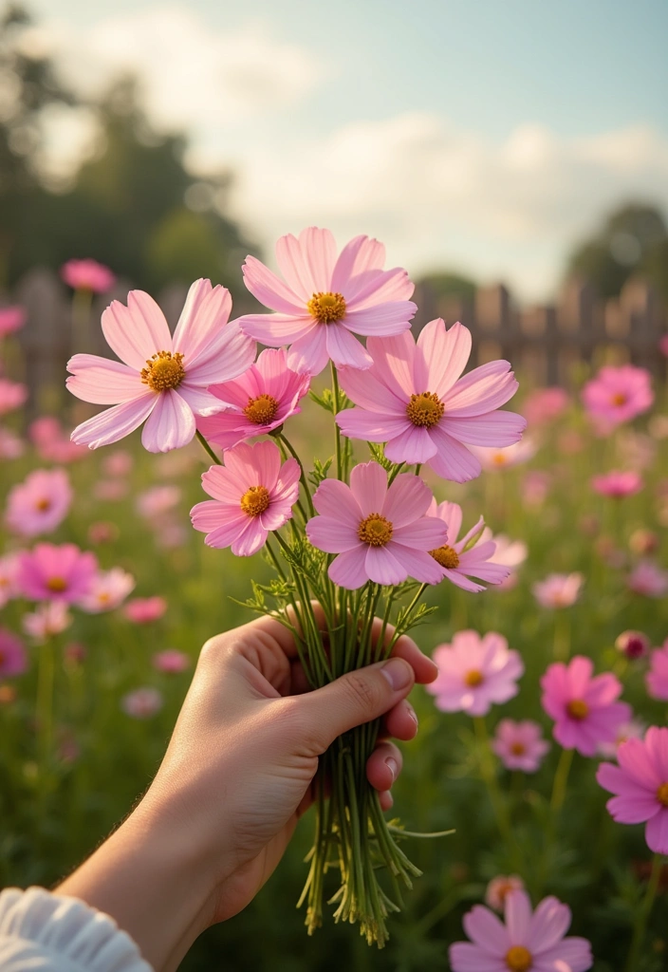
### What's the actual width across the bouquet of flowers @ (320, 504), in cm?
20.5

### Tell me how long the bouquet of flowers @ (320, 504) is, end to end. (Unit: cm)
32.7

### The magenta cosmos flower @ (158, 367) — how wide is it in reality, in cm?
9.3

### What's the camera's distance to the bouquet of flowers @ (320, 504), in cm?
51.9

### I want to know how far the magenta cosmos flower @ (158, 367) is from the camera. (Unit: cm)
53.5

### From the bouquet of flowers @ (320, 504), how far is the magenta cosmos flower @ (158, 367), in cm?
9.7

